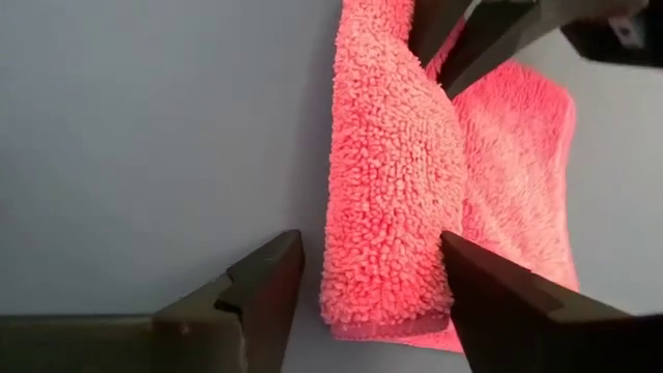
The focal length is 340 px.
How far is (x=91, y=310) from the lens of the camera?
89mm

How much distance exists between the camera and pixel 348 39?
4.67 inches

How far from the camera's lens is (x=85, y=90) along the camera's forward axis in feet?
0.347

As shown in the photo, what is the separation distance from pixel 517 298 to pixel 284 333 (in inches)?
2.21

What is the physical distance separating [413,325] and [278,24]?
0.127 m

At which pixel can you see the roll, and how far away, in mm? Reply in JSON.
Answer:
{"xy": [388, 197], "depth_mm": 98}

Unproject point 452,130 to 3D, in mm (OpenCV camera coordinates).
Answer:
(42, -20, 117)

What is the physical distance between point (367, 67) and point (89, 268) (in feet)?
0.335

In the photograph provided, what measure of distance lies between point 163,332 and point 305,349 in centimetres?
8.8

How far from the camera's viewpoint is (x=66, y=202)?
0.309 feet

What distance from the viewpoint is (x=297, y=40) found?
0.479ft

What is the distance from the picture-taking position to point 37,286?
0.280ft

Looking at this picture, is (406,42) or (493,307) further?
(406,42)

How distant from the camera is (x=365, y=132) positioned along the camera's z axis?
105 millimetres

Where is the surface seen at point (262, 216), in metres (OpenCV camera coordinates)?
(-0.025, 0.010, 0.123)

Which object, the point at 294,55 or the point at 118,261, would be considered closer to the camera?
the point at 118,261

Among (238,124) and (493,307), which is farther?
(238,124)

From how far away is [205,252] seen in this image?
109 millimetres
